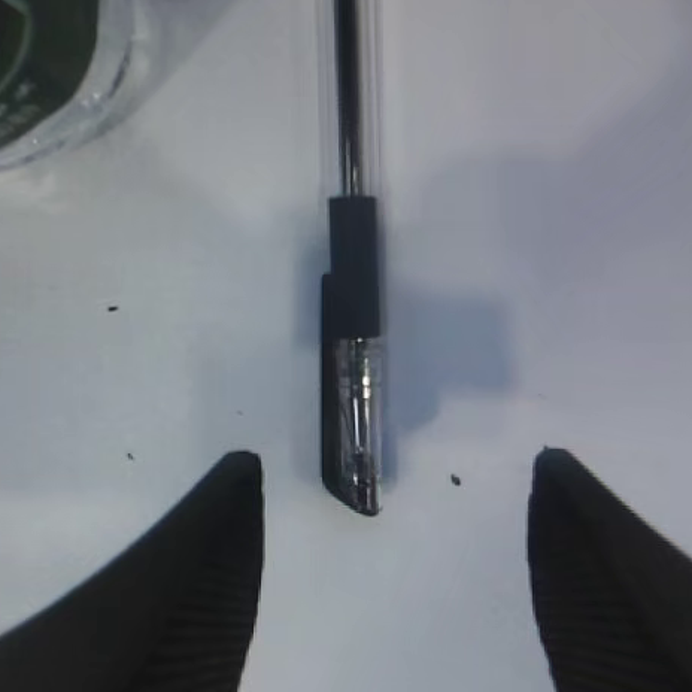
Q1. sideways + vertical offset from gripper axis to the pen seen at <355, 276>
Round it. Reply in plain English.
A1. 0 inches to the left and 1 inch up.

